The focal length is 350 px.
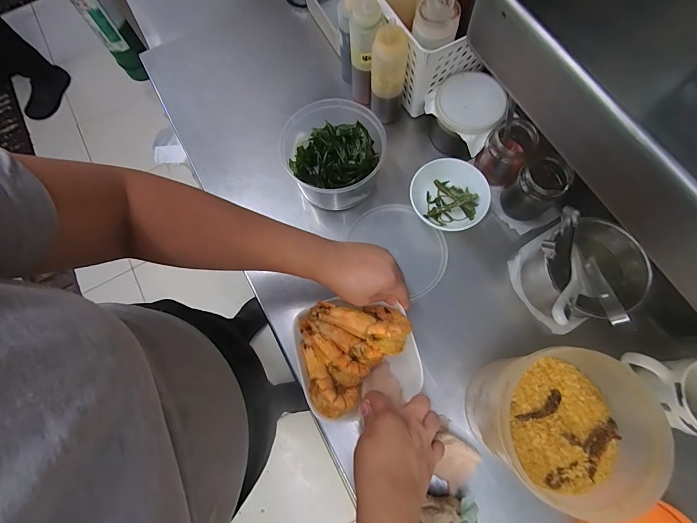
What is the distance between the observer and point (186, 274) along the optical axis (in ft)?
4.288

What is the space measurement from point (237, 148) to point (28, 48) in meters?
1.630

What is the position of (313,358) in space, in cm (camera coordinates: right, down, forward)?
(-4.3, 12.0, 43.0)

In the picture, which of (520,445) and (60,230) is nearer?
(60,230)

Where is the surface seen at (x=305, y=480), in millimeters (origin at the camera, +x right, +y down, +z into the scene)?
(-151, 761, 1201)

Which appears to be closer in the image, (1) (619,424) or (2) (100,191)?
(2) (100,191)

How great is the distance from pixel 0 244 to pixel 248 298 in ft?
3.921

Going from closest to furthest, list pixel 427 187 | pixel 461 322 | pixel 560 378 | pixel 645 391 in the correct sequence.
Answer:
pixel 645 391, pixel 560 378, pixel 427 187, pixel 461 322

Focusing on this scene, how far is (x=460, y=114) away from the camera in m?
0.499

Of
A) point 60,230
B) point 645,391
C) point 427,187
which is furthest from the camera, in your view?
point 427,187

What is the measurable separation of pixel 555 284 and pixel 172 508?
0.449 meters

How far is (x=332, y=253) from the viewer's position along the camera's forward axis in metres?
0.388

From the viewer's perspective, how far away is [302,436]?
1.228 meters

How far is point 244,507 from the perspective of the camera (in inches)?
46.05

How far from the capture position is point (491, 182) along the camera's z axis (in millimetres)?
530

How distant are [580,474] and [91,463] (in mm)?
398

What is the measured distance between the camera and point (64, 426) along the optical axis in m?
0.160

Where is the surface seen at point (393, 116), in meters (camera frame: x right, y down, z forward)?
(0.075, -0.243, 0.579)

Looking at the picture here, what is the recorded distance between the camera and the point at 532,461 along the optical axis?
0.341 m

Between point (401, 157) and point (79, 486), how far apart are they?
0.580 m

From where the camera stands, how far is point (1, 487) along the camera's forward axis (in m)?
0.139

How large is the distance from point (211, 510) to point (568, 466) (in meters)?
0.333

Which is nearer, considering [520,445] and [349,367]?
[520,445]
